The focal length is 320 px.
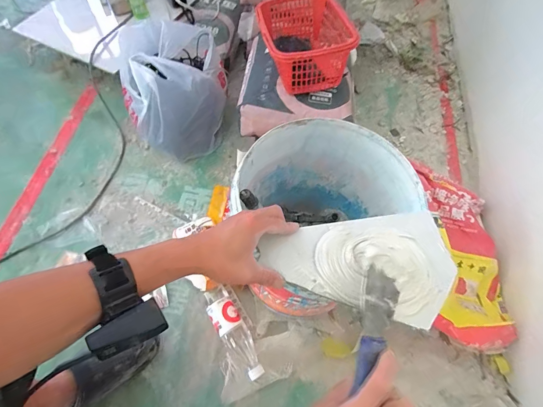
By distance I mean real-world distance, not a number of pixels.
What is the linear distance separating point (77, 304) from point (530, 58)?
4.928 ft

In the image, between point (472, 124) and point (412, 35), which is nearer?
point (472, 124)

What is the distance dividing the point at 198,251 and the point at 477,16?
1515mm

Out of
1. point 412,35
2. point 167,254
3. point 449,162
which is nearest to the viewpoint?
point 167,254

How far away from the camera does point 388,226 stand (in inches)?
18.61

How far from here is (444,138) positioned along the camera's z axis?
3.391 ft

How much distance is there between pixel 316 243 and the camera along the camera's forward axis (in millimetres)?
452

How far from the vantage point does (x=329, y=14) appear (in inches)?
33.65

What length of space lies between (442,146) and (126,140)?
38.12 inches

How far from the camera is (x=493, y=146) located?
1007mm

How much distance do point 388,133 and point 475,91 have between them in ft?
1.325

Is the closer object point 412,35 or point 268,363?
point 268,363

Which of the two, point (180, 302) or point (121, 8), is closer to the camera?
point (180, 302)

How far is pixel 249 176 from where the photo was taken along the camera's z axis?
62.5 cm

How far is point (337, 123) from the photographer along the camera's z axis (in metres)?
0.587

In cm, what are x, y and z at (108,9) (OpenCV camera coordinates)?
(-52.2, -62.2, 102.7)

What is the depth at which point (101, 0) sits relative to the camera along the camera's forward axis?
3.386ft

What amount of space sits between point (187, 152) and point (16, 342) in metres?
0.683

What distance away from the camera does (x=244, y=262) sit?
38.0cm

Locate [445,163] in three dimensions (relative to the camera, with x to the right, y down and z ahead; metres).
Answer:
(0.542, -0.125, 1.000)

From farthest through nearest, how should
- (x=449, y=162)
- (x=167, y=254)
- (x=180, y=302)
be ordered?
(x=449, y=162), (x=180, y=302), (x=167, y=254)

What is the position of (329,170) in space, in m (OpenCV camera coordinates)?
(0.128, -0.072, 0.709)

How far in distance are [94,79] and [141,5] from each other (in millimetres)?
278
